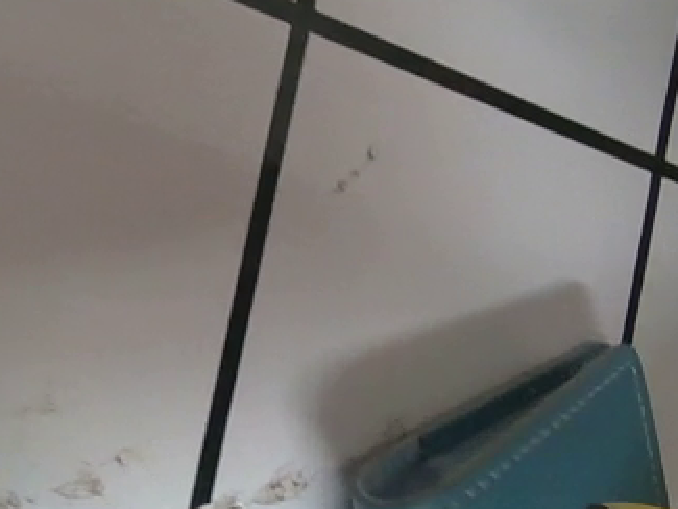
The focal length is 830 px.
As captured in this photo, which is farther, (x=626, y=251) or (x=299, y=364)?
(x=626, y=251)

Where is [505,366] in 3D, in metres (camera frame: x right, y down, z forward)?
(0.033, 0.022, 0.172)

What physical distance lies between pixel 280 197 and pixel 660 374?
112 millimetres

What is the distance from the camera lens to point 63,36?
115mm

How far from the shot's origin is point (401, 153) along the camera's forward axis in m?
0.154

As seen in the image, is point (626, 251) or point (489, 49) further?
point (626, 251)

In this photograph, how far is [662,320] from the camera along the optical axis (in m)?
0.202

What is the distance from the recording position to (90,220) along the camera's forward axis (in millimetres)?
119

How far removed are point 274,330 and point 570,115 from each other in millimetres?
82

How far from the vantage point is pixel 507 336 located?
172 mm

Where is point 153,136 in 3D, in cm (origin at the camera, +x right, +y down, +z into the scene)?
(-2.9, -1.8, 12.5)

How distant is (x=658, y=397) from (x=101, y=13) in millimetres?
153

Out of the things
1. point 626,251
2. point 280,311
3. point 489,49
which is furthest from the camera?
point 626,251

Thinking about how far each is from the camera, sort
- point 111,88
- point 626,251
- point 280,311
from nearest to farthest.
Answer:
point 111,88, point 280,311, point 626,251

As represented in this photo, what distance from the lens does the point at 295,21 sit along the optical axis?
0.138m

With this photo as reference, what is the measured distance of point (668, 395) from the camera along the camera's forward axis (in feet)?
0.673

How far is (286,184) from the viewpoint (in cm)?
13.9

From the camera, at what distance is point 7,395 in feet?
0.373

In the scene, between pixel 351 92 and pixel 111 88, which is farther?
pixel 351 92

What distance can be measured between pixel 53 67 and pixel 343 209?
0.183 feet

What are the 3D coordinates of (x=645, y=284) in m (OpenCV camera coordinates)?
(0.069, 0.007, 0.198)

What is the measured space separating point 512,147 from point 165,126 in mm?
75

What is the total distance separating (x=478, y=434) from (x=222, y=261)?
0.059 meters
